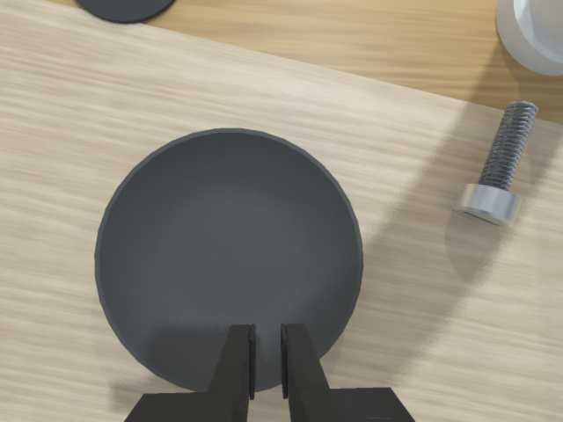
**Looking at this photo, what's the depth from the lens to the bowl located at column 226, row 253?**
25.1 cm.

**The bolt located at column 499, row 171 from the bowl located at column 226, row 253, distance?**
19.4 cm.

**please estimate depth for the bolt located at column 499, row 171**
24.0 cm.

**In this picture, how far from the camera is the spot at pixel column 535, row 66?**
26.7 cm.

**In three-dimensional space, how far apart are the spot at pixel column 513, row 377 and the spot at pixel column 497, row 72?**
23.0 cm.

